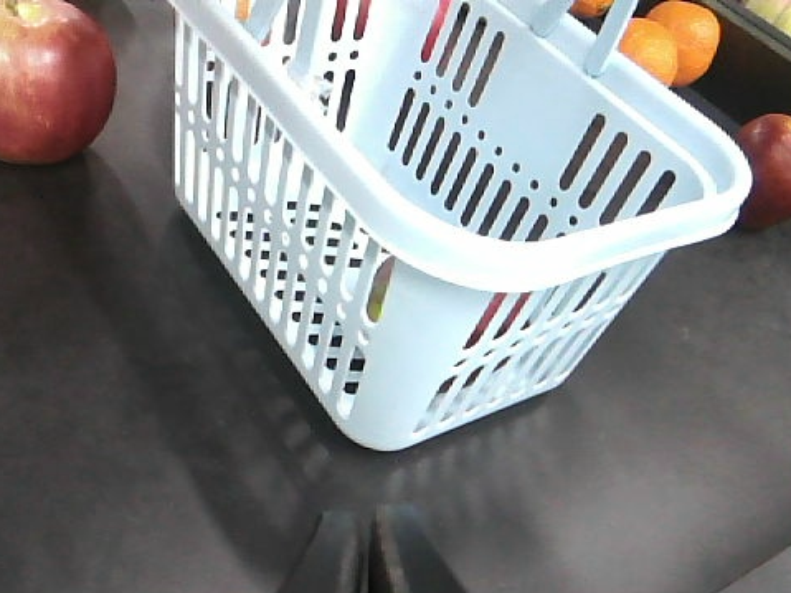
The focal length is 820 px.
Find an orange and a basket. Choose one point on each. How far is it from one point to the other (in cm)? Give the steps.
Orange: pixel (692, 23), depth ≈ 73.0 cm
Basket: pixel (436, 194), depth ≈ 51.7 cm
Gap across the image ≈ 31.5 cm
Depth gap = 73.0 − 51.7 = 21.3 cm
Distance = √(gap across the image² + depth gap²) = √(31.5² + 21.3²) = 38.0 cm
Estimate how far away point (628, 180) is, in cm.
61.0
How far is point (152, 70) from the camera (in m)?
0.581
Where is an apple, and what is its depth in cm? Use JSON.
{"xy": [20, 66], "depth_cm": 42.3}
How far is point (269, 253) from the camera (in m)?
0.381
